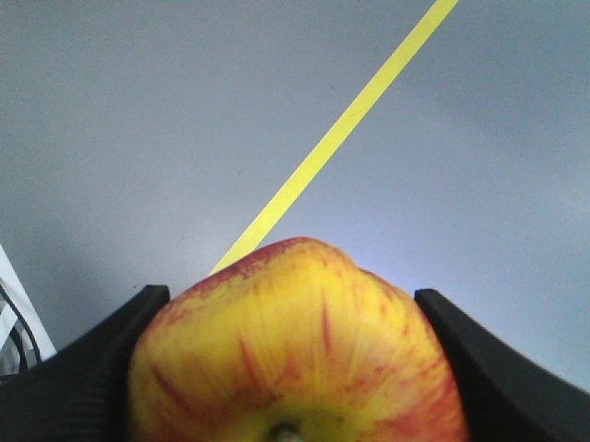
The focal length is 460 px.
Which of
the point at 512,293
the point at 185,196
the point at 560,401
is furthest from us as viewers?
the point at 185,196

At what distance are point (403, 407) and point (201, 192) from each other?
44.13 inches

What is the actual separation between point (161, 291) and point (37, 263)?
47.10 inches

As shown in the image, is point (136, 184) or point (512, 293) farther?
point (136, 184)

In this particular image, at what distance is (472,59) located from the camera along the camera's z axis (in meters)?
1.25

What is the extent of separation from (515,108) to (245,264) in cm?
125.5

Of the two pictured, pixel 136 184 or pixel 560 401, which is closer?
pixel 560 401

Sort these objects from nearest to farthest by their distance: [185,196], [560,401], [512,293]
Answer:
[560,401]
[512,293]
[185,196]

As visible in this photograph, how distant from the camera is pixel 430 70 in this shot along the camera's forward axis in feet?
4.06

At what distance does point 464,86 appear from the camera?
47.95 inches

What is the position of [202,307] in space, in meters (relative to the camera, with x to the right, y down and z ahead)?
(-0.017, 0.020, 0.088)

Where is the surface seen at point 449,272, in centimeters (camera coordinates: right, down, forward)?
(36.4, 15.9, 105.4)

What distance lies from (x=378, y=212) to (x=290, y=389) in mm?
1050

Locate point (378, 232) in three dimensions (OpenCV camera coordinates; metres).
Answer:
(0.207, 0.069, 1.089)

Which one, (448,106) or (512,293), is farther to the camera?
(448,106)

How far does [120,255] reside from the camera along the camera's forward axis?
1.14 metres

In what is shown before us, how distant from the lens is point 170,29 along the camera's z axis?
1.26 metres

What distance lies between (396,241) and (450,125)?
0.35 m

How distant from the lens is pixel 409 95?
1220mm

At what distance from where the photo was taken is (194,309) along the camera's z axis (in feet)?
0.29

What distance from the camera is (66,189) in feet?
3.89

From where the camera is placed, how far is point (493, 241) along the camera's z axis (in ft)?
3.54

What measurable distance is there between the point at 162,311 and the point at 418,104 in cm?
121.0
